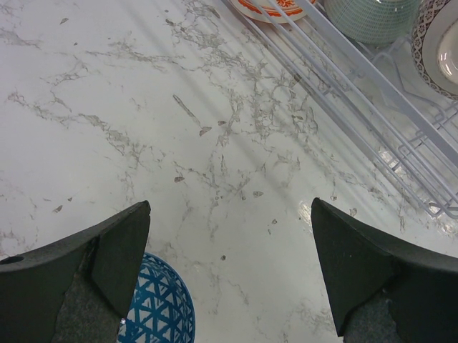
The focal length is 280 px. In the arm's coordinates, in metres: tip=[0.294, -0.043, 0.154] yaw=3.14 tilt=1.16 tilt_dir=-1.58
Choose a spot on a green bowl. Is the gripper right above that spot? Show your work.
Green bowl: at (371, 21)
Where the gripper would land: (231, 229)
Error right in the picture ≈ 0.154 m
Error up in the picture ≈ 0.217 m
Picture right, in the arm's axes = (cos(yaw), sin(yaw)) = (cos(3.14), sin(3.14)) = (-1.000, 0.002)
Picture up, in the arm's axes = (-sin(yaw), cos(yaw)) = (-0.002, -1.000)
Move = error right × picture right + error up × picture up = 0.154 × (-1.000, 0.002) + 0.217 × (-0.002, -1.000) = (-0.154, -0.217) m
Target = tip + move = (0.294, -0.043) + (-0.154, -0.217) = (0.140, -0.260) m
Distance to move = √((-0.154)² + (-0.217)²) = 0.266 m
Lined up (within 0.02 m)? 0.266 ≥ 0.02, so no
